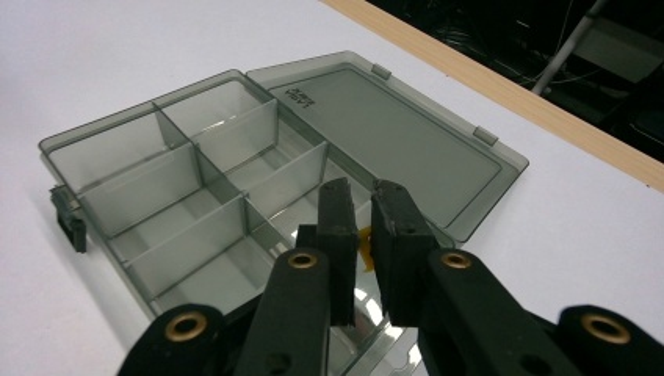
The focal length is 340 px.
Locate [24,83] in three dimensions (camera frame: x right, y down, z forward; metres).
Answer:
(-0.243, -0.082, 0.268)

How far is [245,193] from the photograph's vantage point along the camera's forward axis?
18.0cm

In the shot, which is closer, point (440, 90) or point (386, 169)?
point (386, 169)

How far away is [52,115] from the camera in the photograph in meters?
0.252

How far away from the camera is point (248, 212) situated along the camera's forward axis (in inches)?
7.37

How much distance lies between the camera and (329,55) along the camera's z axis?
1.074ft

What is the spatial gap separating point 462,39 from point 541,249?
1.932 metres

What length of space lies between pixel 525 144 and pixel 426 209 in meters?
0.135

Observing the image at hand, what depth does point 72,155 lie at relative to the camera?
193mm

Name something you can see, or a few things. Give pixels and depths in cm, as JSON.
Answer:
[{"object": "box", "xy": [118, 184], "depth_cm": 17.6}]

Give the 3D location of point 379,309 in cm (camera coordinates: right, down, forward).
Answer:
(2.7, 6.9, 19.3)

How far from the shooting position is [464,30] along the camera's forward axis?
72.43 inches

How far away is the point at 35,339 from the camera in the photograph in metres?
0.162

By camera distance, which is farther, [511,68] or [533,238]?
[511,68]

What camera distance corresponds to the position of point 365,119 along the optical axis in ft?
0.961

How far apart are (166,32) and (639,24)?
165.1 centimetres

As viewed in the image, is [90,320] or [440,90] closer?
[90,320]

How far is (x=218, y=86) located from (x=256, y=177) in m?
0.070
